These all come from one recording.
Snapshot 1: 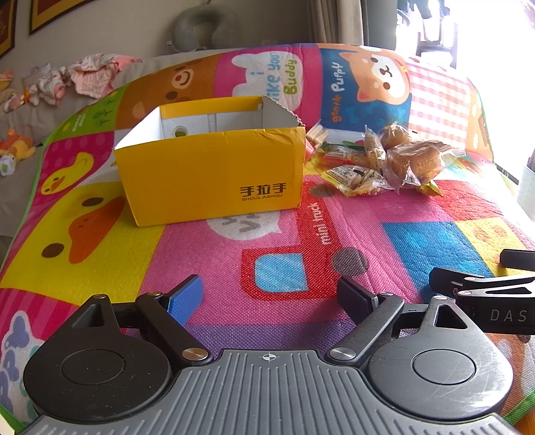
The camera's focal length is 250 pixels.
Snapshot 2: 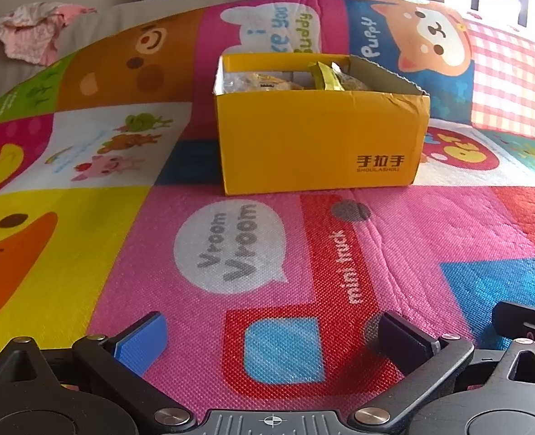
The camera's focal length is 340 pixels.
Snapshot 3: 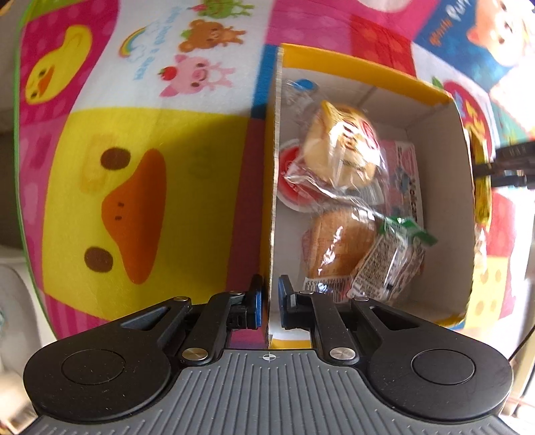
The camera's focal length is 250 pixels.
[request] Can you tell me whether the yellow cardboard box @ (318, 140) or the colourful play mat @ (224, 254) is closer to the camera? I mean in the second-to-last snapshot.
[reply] The colourful play mat is the nearer one.
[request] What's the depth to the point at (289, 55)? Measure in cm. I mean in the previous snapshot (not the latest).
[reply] Depth: 36.9 cm.
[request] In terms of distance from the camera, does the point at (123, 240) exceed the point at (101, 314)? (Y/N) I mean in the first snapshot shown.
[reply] Y
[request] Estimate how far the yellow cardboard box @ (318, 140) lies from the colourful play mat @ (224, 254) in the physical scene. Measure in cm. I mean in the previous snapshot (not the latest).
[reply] I'd say 10.2 cm.
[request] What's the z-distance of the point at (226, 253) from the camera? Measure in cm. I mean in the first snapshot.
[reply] 17.8 cm, roughly.
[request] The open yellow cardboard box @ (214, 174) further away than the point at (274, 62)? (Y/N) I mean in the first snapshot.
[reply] N
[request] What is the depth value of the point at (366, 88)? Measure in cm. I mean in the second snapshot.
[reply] About 30.3 cm.
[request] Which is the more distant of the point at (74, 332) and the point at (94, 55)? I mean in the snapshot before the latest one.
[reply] The point at (94, 55) is further.
